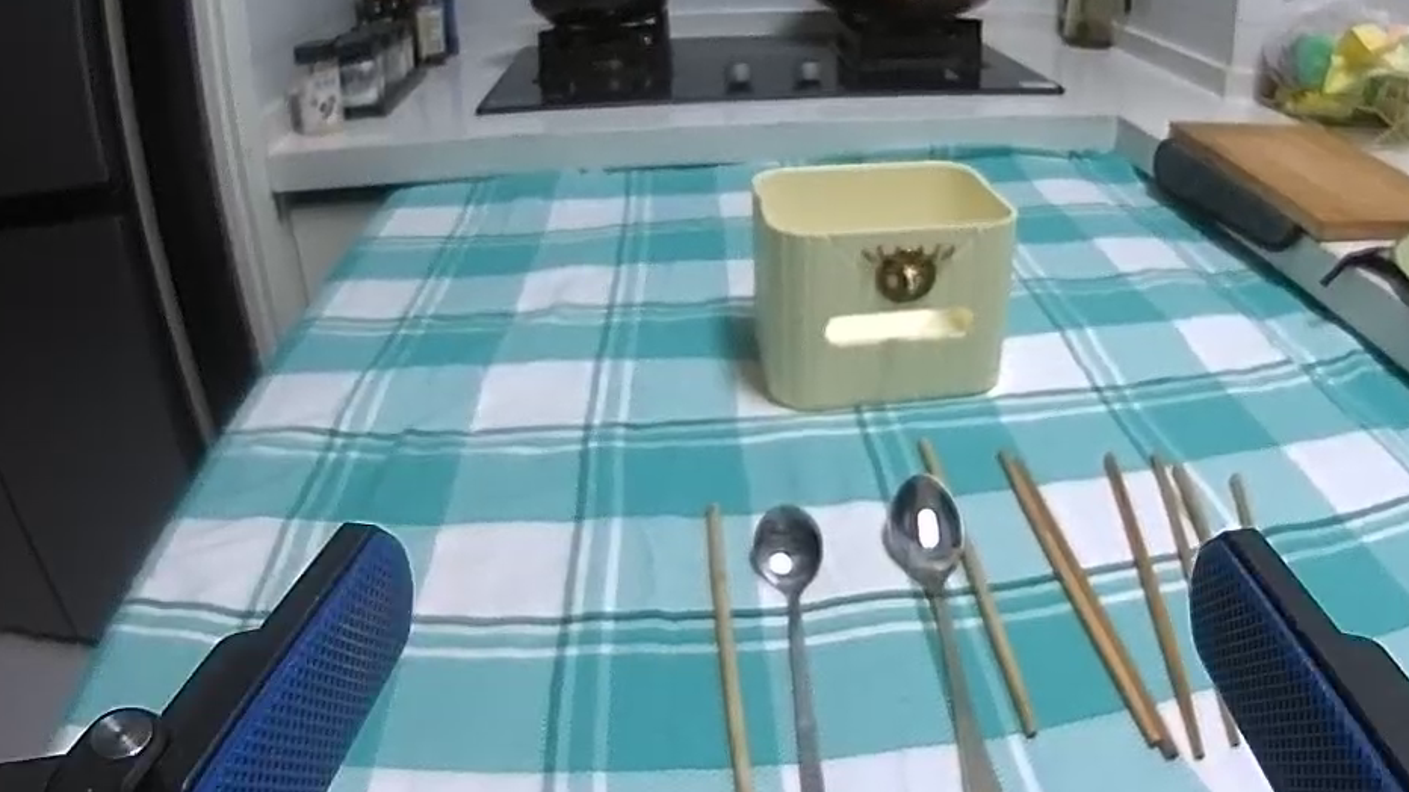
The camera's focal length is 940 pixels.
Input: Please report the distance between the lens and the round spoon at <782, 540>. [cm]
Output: 46.0 cm from the camera.
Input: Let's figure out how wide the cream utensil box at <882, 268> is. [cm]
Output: I'd say 16.1 cm.
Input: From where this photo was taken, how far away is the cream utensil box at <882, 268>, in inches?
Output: 22.4 in from the camera.
